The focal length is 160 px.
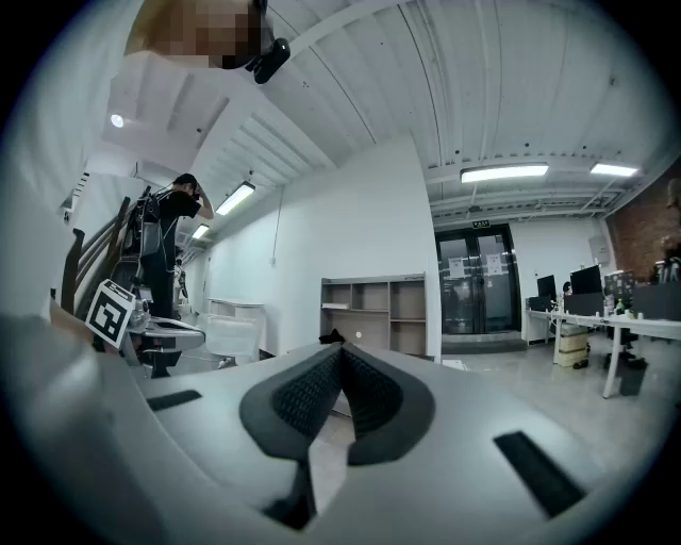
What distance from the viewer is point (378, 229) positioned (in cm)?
146.3

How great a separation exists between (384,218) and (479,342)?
355.6cm

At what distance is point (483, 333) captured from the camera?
271.9 cm

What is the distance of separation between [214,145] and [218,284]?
10.633 ft

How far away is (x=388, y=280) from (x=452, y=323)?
122.91 inches

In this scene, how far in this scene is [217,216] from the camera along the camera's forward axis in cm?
335.0

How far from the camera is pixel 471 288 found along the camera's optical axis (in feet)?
10.032

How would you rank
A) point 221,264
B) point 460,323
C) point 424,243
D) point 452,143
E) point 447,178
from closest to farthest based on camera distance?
point 424,243 < point 452,143 < point 447,178 < point 460,323 < point 221,264

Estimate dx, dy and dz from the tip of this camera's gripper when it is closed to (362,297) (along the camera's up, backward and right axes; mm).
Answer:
(-247, -1309, 174)

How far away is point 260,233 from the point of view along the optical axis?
2602 millimetres

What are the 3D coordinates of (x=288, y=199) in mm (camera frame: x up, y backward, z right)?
(1004, -2332, -853)

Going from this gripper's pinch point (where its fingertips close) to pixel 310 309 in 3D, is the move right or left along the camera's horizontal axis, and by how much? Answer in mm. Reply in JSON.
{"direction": "left", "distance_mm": 363}

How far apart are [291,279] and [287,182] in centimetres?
167.1

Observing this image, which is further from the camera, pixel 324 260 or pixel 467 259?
pixel 467 259

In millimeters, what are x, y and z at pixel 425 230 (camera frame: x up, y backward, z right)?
(278, -1234, 673)

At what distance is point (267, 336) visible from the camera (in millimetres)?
2037

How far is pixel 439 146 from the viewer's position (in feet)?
5.296

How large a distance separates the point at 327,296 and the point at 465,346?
3.336m

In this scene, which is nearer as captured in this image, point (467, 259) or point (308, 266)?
point (308, 266)

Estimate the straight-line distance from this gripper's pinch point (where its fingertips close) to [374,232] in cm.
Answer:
144.5

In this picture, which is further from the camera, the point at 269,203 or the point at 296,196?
the point at 269,203

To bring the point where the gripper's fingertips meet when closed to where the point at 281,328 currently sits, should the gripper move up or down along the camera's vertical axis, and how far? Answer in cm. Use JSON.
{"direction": "down", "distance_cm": 77.5}

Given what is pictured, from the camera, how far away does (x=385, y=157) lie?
1.566 meters

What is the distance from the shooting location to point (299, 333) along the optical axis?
5.702ft

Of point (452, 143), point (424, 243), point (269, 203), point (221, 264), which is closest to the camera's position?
point (424, 243)

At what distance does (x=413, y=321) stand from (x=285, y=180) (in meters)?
2.690

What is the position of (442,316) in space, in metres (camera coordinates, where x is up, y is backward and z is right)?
(-1.220, -3.289, 2.277)
